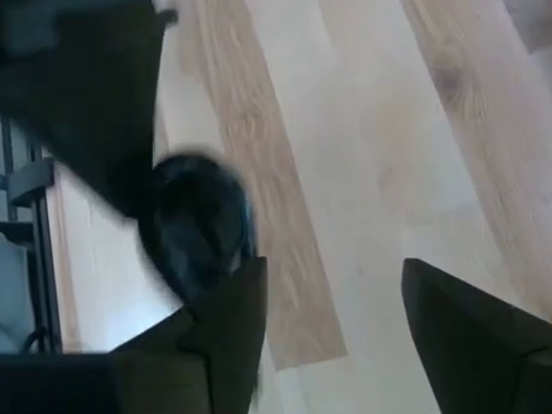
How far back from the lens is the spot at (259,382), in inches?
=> Close to 9.1 in.
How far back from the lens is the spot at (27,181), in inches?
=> Close to 14.5 in.
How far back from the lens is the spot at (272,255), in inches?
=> Close to 9.3 in.
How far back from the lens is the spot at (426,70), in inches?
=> Close to 7.9 in.
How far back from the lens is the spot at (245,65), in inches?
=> Close to 10.4 in.
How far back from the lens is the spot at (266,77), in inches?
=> Close to 10.0 in.
